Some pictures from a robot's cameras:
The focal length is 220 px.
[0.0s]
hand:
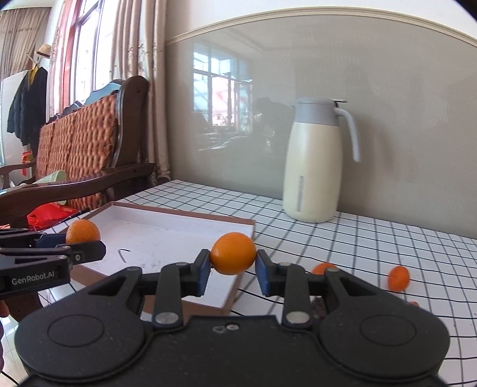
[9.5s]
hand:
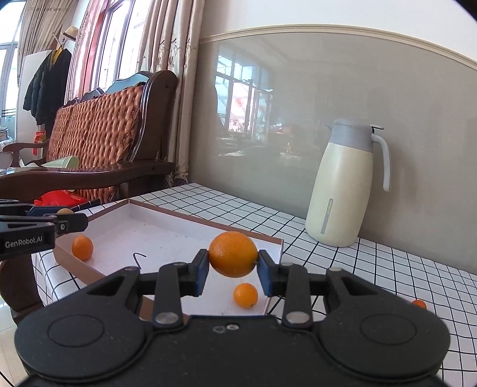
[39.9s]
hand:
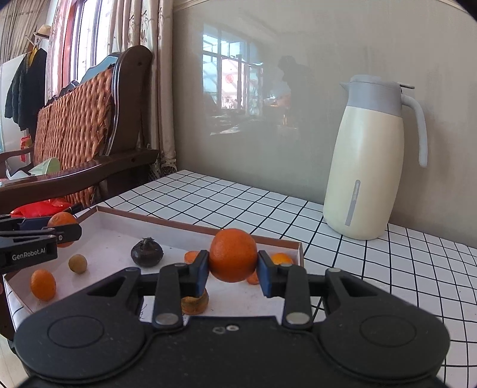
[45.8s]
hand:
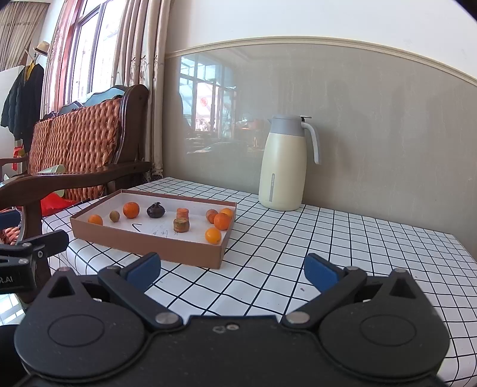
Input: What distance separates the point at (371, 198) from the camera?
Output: The point at (371, 198) sits about 24.4 inches away.
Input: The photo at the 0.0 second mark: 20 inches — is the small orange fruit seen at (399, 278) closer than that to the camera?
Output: Yes
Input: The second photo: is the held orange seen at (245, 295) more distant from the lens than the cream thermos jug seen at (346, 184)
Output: No
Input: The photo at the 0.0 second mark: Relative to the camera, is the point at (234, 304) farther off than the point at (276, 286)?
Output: Yes
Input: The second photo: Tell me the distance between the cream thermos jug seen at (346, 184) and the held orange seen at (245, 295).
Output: Roughly 11.9 inches in a straight line.
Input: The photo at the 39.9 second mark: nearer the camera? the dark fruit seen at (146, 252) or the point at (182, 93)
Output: Closer: the dark fruit seen at (146, 252)
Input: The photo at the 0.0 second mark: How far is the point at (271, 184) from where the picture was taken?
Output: I'd estimate 25.8 inches.
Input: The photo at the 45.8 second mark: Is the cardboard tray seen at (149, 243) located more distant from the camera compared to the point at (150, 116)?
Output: No
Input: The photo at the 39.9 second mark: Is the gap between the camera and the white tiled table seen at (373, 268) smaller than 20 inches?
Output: Yes
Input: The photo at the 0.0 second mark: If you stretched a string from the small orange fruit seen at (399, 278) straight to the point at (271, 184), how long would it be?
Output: Best guess: 18.2 inches.
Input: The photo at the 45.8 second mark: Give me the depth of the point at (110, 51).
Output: I'd estimate 44.8 inches.
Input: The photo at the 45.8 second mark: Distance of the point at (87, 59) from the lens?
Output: 55.4 inches from the camera.
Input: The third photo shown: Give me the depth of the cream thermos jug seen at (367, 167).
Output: Depth: 11.6 inches.
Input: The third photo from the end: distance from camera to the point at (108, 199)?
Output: 27.9 inches.
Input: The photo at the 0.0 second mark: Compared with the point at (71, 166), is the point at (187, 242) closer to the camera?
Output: Yes
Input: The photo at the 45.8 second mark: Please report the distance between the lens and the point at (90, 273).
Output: It's 12.5 inches away.
